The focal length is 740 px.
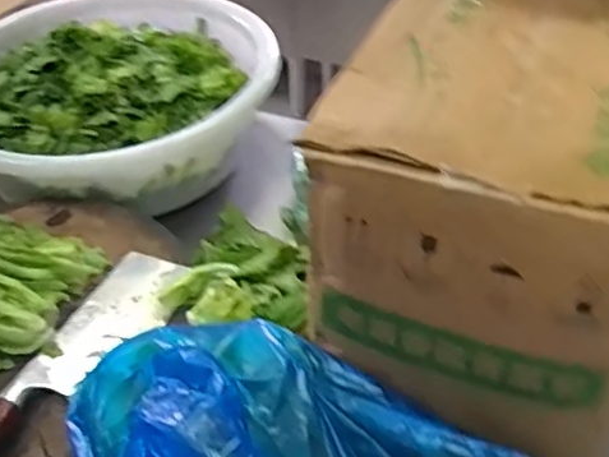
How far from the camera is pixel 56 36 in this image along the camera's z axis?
985 mm

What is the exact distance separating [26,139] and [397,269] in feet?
1.86

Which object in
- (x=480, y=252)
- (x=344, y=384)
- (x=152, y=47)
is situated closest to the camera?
(x=480, y=252)

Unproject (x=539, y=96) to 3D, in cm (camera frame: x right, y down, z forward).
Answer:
(19.3, -10.9, 61.8)

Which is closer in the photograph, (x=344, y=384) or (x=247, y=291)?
(x=344, y=384)

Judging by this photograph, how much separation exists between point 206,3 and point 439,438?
2.577ft

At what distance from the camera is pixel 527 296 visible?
0.53 meters

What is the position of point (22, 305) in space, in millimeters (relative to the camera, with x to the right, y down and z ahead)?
(-281, 77, 729)

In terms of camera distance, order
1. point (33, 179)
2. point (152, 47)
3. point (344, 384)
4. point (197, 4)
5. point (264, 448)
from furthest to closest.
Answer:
1. point (197, 4)
2. point (152, 47)
3. point (33, 179)
4. point (344, 384)
5. point (264, 448)

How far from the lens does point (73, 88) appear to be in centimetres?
96.1

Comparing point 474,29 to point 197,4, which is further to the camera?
point 197,4

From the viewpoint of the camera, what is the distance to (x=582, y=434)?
63.7 centimetres

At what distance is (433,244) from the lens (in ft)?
1.78

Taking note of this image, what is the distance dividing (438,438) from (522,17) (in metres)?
0.41

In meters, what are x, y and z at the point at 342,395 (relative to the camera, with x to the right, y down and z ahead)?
(0.033, 0.144, 0.643)

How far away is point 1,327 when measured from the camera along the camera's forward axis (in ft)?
2.36

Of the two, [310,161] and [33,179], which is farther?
[33,179]

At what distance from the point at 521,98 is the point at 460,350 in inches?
8.34

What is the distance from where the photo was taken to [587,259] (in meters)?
0.49

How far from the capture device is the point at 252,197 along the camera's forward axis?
113.5cm

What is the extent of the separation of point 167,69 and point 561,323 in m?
0.67

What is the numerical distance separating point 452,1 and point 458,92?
0.18 meters

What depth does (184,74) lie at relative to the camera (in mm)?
1021
